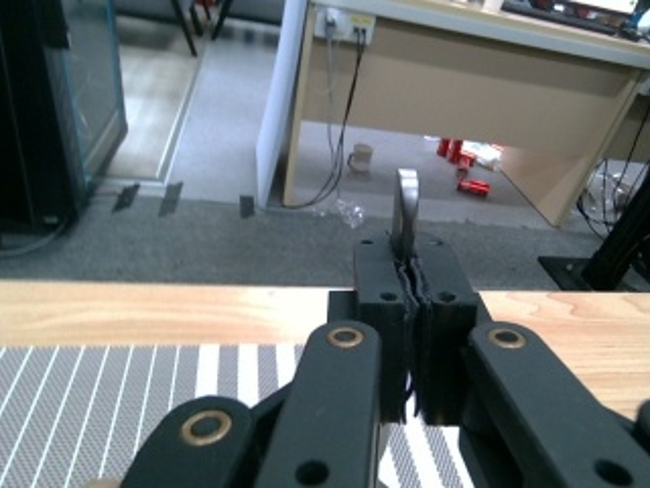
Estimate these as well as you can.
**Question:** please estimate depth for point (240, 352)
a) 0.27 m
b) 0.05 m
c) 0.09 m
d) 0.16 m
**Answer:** a

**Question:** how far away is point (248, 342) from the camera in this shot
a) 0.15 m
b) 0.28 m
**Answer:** b

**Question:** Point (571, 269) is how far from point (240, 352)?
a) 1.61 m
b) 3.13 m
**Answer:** a

